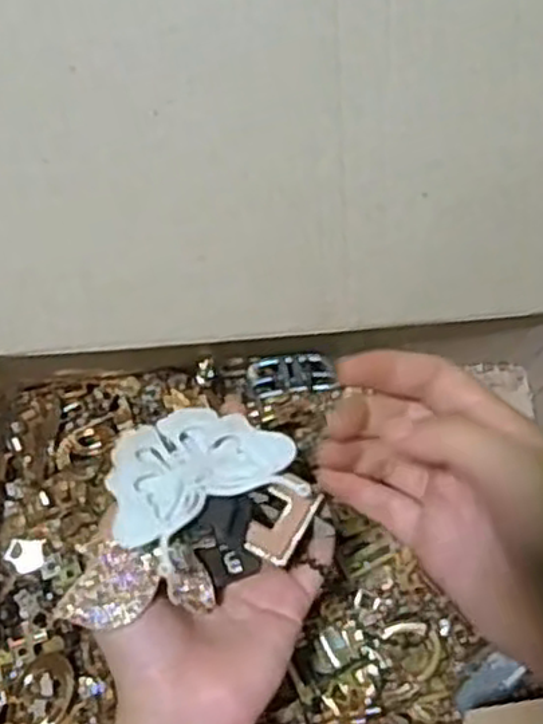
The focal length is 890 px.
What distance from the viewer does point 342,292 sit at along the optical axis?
1.418 ft

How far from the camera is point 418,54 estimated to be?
39.7cm

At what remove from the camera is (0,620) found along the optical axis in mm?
488

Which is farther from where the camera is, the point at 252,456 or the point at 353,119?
the point at 353,119

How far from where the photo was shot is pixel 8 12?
389 mm

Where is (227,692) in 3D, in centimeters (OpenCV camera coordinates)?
(-1.7, 12.9, 34.6)

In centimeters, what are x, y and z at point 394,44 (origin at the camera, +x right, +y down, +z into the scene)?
(5.5, -14.1, 39.6)

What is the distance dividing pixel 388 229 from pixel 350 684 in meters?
0.229

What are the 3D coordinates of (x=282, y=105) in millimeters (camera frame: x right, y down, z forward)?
(5, -116, 403)

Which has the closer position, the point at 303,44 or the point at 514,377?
the point at 303,44

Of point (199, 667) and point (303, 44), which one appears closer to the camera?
point (199, 667)

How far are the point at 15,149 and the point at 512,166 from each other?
0.228 meters

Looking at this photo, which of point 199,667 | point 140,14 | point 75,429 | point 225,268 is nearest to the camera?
point 199,667

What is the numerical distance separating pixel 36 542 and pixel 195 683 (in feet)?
0.568

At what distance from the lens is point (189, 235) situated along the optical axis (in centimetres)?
42.4

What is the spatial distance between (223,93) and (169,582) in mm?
213

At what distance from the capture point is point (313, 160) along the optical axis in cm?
41.2

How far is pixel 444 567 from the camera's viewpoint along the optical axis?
1.066 ft

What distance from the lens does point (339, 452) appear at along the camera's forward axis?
1.082 feet

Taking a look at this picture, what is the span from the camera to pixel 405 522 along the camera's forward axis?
1.115 feet

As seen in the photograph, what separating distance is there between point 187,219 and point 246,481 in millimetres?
136

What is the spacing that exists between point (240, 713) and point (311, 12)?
0.294m

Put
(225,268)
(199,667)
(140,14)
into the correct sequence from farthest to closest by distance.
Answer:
(225,268) → (140,14) → (199,667)
